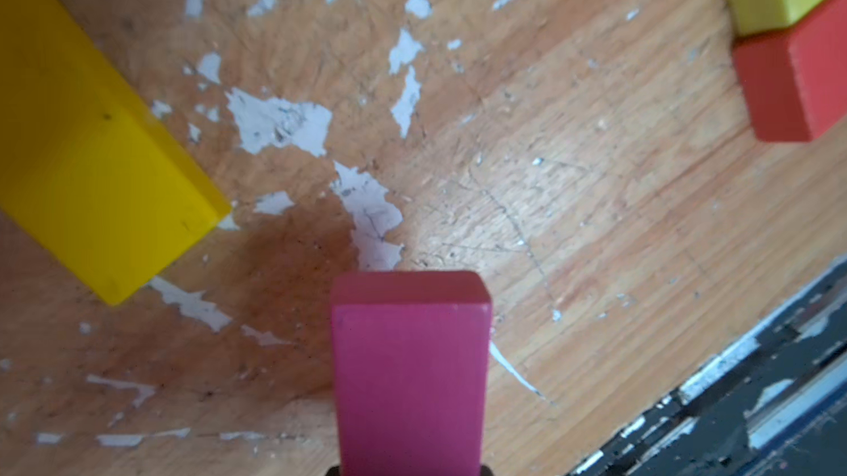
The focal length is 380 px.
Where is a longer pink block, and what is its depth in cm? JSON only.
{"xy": [408, 319], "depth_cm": 6.7}
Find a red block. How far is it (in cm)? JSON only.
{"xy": [809, 71], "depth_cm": 9.7}
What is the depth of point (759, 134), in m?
0.114
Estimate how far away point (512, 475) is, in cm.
13.5
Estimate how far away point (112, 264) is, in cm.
7.8
